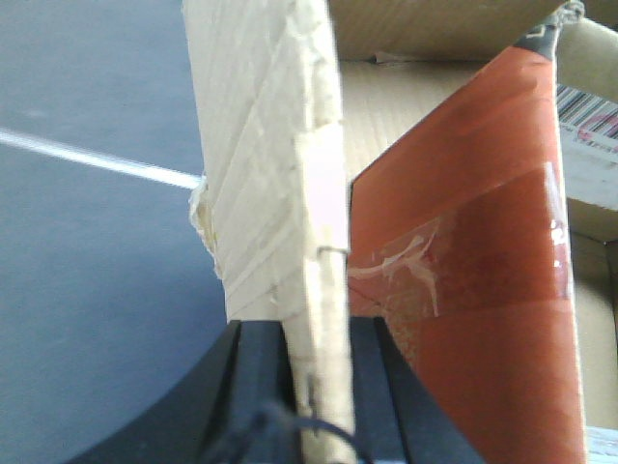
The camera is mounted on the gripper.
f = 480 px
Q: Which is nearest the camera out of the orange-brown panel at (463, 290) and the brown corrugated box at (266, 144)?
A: the brown corrugated box
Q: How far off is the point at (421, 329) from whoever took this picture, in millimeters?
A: 184 millimetres
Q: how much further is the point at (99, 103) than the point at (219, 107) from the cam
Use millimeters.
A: 602 millimetres
